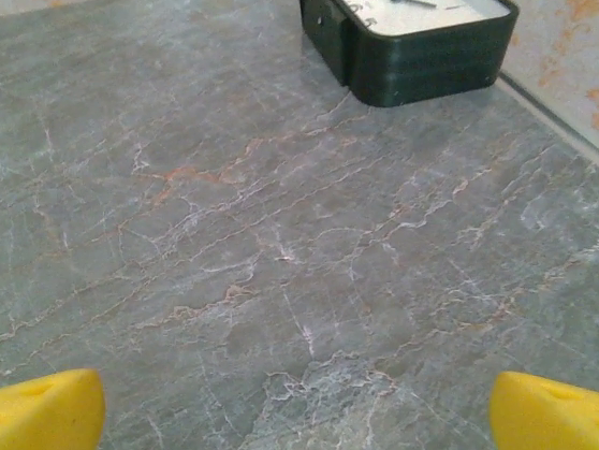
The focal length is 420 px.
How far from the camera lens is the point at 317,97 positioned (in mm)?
264

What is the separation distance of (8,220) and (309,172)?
15.3 cm

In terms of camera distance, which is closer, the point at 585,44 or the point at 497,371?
the point at 497,371

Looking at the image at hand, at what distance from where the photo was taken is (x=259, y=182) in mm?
217

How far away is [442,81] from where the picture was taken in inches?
9.91

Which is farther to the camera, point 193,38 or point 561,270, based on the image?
point 193,38

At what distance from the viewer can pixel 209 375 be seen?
15.3 centimetres

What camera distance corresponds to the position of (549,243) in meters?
0.19

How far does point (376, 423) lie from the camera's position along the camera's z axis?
14.1 centimetres

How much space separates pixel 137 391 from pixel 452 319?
0.401 feet

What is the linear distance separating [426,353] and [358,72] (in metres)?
0.17

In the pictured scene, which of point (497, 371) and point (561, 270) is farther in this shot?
point (561, 270)

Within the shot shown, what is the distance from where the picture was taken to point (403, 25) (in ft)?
0.83

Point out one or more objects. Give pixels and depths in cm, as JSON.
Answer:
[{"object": "black clock", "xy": [410, 32], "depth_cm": 22.8}]

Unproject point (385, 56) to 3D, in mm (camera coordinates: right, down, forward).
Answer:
(48, -93, 234)

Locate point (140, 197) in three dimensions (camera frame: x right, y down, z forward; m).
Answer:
(-0.081, -0.014, 0.214)

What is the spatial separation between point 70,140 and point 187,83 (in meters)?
0.08

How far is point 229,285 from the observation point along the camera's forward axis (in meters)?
0.18
